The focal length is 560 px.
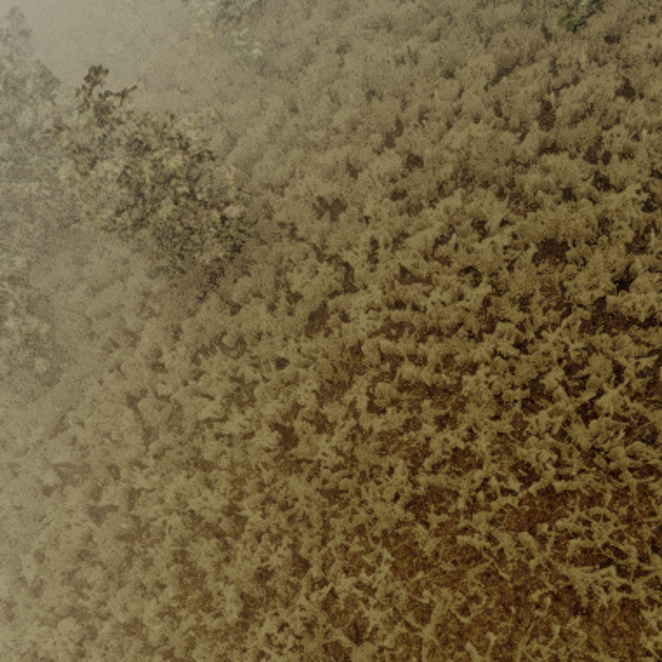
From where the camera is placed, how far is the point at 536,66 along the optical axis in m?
11.1

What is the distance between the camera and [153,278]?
12.2 metres

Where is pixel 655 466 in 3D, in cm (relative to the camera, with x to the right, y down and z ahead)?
(411, 179, 748)

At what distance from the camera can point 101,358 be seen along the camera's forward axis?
10.9m

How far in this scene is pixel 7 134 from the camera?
10.7 metres

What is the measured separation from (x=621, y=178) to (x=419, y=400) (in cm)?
473

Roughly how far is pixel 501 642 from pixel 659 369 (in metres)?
4.30

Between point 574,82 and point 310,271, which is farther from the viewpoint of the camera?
point 574,82

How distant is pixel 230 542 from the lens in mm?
8421

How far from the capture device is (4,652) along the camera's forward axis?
27.6 ft

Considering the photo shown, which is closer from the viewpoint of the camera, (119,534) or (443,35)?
(119,534)

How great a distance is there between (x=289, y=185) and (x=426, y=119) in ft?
9.96

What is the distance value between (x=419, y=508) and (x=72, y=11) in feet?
65.3

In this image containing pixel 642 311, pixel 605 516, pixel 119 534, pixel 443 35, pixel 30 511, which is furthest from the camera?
pixel 443 35

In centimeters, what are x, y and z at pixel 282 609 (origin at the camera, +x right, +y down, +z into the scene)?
(-71, 397, 751)

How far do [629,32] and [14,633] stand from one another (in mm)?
15240

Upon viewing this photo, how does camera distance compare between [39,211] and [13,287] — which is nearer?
[13,287]

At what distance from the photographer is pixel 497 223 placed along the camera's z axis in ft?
32.5

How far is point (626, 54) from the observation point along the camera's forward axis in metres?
11.1

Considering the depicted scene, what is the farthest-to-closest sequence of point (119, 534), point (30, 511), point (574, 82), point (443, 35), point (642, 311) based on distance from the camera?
1. point (443, 35)
2. point (574, 82)
3. point (30, 511)
4. point (119, 534)
5. point (642, 311)

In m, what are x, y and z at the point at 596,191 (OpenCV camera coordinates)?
(4.15, -2.13, 9.68)

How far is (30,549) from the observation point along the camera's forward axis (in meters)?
9.19

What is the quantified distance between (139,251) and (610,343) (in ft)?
32.0
